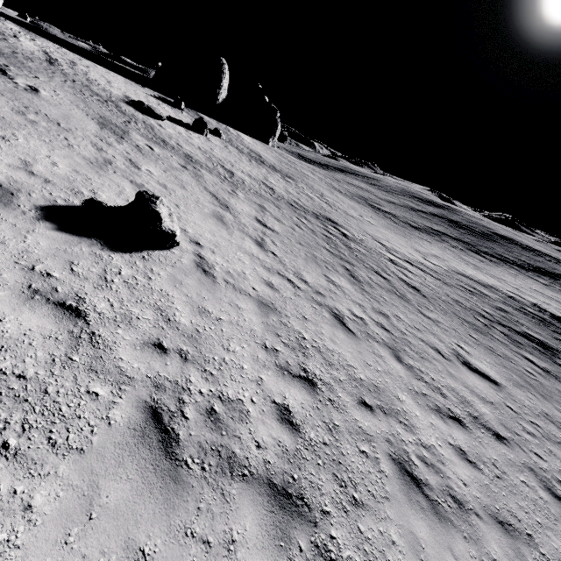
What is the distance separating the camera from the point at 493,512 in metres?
4.93

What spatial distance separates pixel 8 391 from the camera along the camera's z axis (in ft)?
9.93

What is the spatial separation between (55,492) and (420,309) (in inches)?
507

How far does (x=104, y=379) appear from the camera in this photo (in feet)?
11.9

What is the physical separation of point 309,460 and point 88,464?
280 centimetres

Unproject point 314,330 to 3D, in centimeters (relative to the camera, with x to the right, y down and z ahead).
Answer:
(86, 128, 714)

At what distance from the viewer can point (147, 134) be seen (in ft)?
50.6

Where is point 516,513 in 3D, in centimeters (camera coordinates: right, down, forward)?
(432, 426, 513)

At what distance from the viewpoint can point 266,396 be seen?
4703 mm

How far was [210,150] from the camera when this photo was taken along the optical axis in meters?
21.2

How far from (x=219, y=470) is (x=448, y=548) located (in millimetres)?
3517

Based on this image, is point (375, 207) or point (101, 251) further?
point (375, 207)

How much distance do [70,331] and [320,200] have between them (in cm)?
2600

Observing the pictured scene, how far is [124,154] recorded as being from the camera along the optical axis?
1102 centimetres

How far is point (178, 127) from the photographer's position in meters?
21.8

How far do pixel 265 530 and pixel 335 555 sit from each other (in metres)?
0.91

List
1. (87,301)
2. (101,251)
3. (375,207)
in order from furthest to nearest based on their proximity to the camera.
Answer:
(375,207) > (101,251) > (87,301)

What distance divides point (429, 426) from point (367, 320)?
364cm

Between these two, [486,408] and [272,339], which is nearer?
[272,339]

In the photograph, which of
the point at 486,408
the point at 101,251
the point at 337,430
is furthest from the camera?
the point at 486,408

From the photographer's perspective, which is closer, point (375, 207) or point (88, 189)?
point (88, 189)

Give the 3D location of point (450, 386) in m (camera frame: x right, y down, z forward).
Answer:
(4.80, 2.99, 7.94)

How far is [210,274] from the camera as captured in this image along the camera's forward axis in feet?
22.9
